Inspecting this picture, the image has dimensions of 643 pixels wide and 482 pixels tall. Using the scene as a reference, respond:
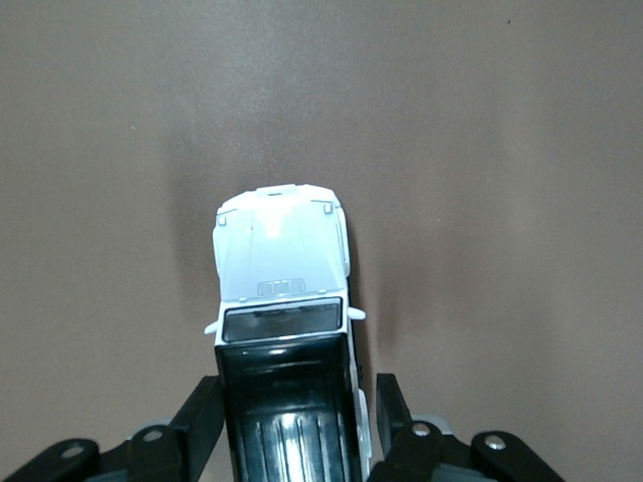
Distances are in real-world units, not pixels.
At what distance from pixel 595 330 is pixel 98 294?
224 millimetres

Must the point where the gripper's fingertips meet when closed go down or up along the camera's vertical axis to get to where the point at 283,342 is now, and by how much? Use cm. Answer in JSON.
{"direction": "up", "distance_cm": 3.1}

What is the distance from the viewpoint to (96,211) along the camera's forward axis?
0.565 ft

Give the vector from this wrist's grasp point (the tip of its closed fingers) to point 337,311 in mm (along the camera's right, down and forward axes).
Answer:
(15, -39, -30)

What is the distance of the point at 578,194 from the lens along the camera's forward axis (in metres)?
0.168

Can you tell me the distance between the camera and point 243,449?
0.126m

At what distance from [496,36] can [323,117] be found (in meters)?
0.081

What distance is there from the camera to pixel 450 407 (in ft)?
0.580

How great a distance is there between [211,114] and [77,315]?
11.0 cm

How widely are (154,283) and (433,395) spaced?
0.136 metres

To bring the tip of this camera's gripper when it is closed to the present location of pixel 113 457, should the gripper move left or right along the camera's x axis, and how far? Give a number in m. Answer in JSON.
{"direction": "left", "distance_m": 0.050}

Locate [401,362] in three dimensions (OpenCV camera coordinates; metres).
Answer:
(0.035, 0.053, 0.175)

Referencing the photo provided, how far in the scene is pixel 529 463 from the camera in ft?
0.312

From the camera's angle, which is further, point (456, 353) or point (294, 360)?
point (456, 353)

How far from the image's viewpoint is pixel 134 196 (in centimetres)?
17.1

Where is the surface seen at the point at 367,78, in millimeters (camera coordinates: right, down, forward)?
(18, -71, 165)

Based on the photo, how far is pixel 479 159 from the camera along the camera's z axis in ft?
0.549

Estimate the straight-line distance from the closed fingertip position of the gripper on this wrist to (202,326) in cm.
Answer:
5.3

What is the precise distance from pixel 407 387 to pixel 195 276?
0.354 feet

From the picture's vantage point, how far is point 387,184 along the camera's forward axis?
0.554 ft

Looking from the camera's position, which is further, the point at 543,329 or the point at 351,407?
the point at 543,329

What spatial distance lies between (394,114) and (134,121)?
0.371 feet

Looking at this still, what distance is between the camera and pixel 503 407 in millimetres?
176

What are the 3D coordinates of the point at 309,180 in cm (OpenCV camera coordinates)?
(-0.6, -2.8, 16.9)
